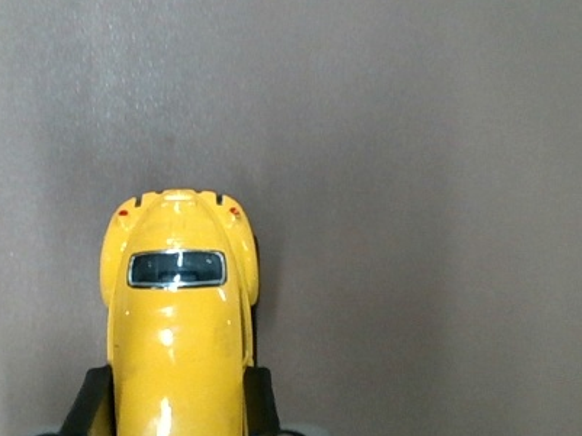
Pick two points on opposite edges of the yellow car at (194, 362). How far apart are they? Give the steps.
Physical size ≈ 3.9 cm
Endpoints: (111, 362), (251, 362)
Apparent size = 251 - 111 = 140 px
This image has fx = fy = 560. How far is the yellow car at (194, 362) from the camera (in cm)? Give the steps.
Distance = focal length · physical size / apparent size = 560 · 3.9 / 140 = 15.6 cm
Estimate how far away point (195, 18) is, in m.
0.176
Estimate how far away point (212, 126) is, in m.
0.178
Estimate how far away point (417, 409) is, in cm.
18.5
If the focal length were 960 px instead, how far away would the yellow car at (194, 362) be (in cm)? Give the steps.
Distance = focal length · physical size / apparent size = 960 · 3.9 / 140 = 26.7 cm
